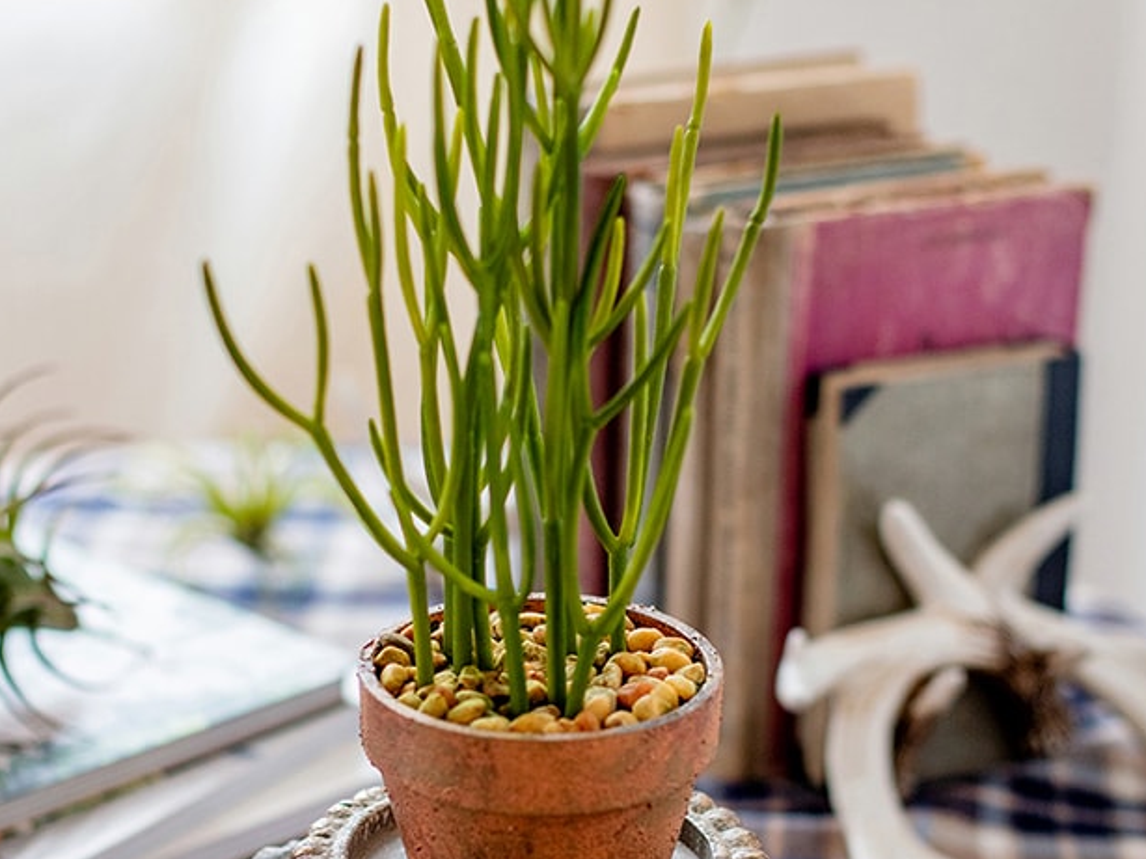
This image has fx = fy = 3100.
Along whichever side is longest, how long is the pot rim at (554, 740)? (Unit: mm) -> Approximately 93 mm.
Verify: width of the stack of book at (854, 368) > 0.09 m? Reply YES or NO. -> YES
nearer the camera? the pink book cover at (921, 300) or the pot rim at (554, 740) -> It's the pot rim.
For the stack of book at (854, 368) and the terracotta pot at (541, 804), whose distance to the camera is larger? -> That's the stack of book.
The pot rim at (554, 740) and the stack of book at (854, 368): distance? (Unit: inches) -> Looks like 14.6 in.
